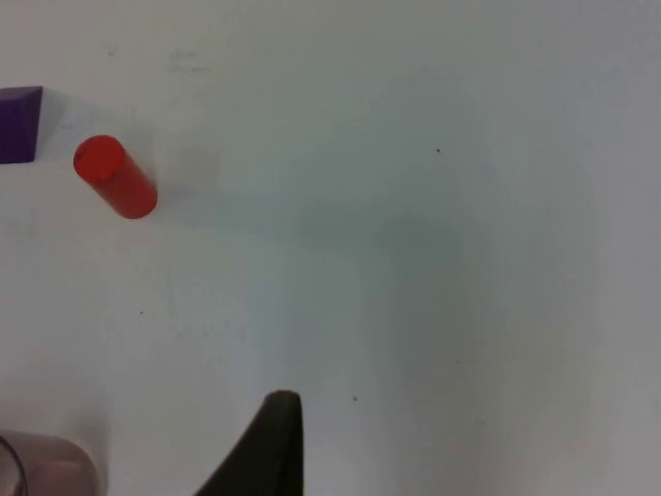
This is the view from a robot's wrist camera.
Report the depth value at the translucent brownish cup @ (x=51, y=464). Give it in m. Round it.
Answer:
0.30
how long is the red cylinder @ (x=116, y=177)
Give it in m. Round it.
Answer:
0.06
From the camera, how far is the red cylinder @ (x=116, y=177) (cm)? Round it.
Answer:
36
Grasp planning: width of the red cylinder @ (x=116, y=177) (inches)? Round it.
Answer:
1
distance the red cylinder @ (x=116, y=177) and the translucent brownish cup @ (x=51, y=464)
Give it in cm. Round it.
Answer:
16
